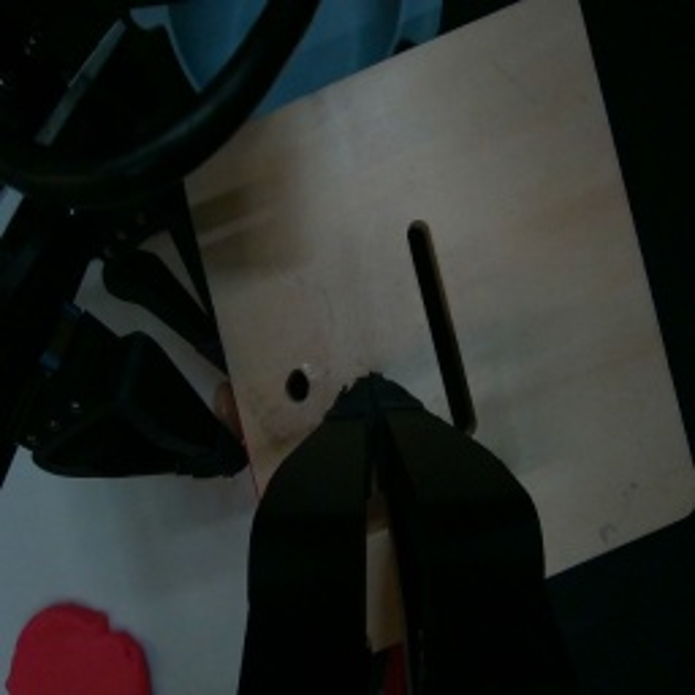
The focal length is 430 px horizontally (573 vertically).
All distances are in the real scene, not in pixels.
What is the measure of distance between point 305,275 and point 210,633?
197mm

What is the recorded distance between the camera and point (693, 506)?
15.7cm

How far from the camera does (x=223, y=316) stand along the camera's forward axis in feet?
0.510

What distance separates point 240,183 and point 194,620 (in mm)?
208

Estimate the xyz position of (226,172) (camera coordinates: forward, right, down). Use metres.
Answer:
(0.158, -0.045, -0.049)

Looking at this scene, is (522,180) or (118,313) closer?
(522,180)

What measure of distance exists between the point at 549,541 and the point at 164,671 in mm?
236

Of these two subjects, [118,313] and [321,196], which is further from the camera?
[118,313]

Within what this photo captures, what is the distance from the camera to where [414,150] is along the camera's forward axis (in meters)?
0.160

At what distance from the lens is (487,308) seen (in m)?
0.158

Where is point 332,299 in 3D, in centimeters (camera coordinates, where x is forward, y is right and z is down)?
(15.7, -0.5, -1.3)

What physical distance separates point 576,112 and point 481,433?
9.9cm

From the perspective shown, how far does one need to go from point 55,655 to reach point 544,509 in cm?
28.6

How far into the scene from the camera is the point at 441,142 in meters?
0.160

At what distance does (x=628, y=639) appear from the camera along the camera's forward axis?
10.33 inches

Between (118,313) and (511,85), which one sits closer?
(511,85)

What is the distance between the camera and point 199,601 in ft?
0.856

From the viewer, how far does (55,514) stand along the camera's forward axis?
0.864 ft

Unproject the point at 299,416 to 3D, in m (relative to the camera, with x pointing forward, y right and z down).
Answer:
(0.155, -0.017, 0.019)

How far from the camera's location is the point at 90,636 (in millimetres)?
256

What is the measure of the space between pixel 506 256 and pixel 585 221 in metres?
0.032
